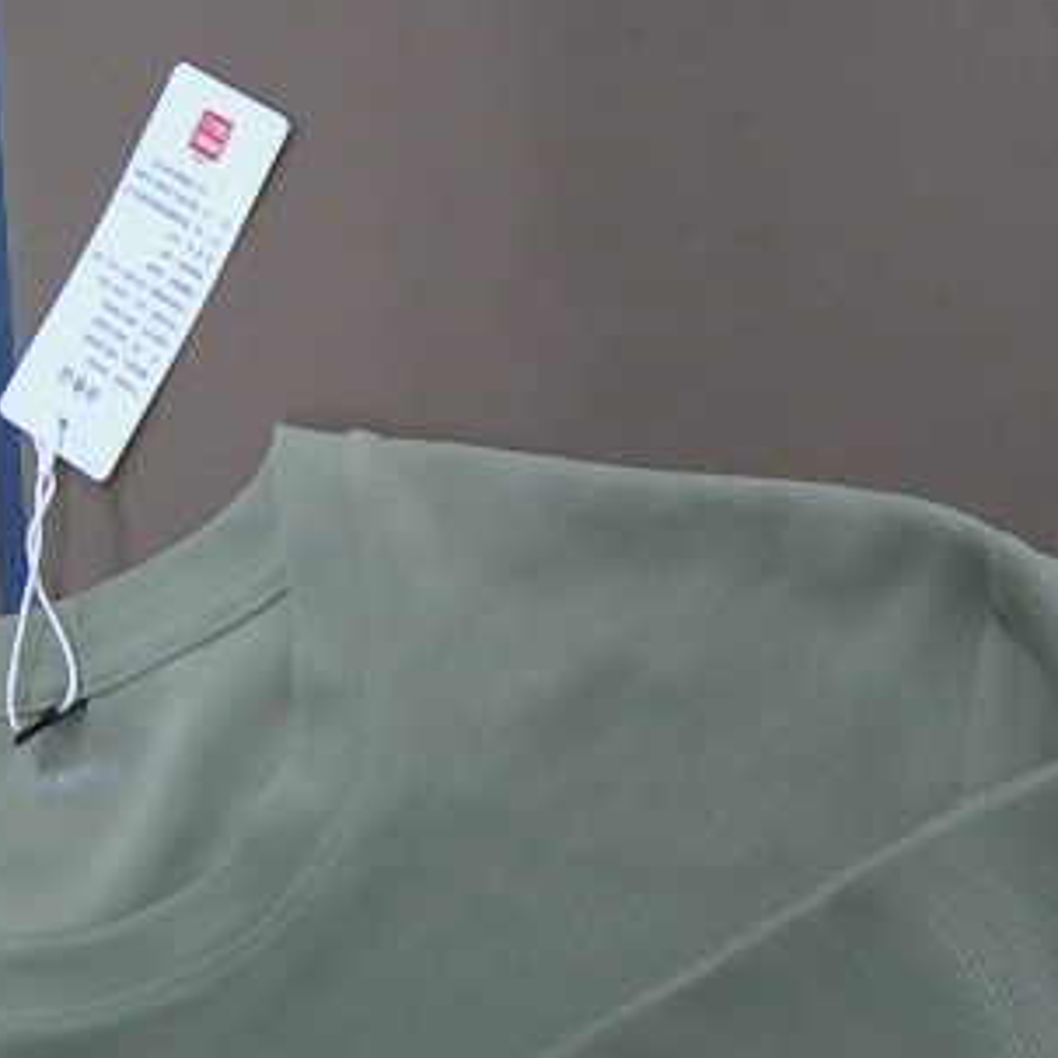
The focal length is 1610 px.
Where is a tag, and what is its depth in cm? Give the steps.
Position in the image: (106, 347)
Endpoints: (60, 429), (238, 93)
Apparent size = sqrt((238 - 60)^2 + (429 - 93)^2) = 380 px
Physical size: about 9.5 cm
Distance from the camera = focal length * physical size / apparent size = 1610 * 9.5 / 380 = 40.2 cm
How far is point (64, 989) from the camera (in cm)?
38.2
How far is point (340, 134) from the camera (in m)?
0.385
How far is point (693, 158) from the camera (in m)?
0.349
